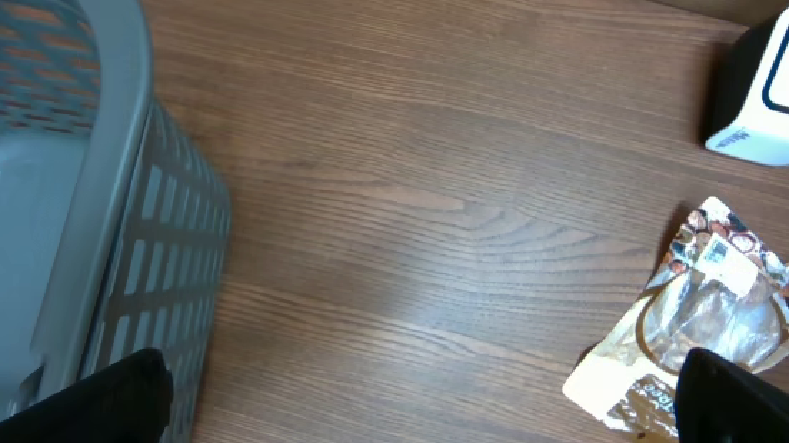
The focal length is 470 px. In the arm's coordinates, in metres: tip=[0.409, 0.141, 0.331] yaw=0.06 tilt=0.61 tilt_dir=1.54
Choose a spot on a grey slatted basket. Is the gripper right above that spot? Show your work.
Grey slatted basket: pixel (85, 196)
Where the gripper would land: (376, 304)
Offset right in the image: about -0.102 m
Offset up in the image: about 0.046 m
Image right, in the arm's axes = (cos(yaw), sin(yaw)) = (cos(0.06), sin(0.06)) = (0.998, 0.060)
Image up, in the arm's axes = (-sin(yaw), cos(yaw)) = (-0.060, 0.998)
Move = offset right * image right + offset up * image up = -0.102 * (0.998, 0.060) + 0.046 * (-0.060, 0.998) = (-0.105, 0.040) m
Target = tip + move = (0.409, 0.141) + (-0.105, 0.040) = (0.304, 0.181) m
Distance to move = sqrt((-0.105)^2 + 0.040^2) = 0.112 m
Lined up (within 0.02 m)? 0.112 >= 0.02, so no
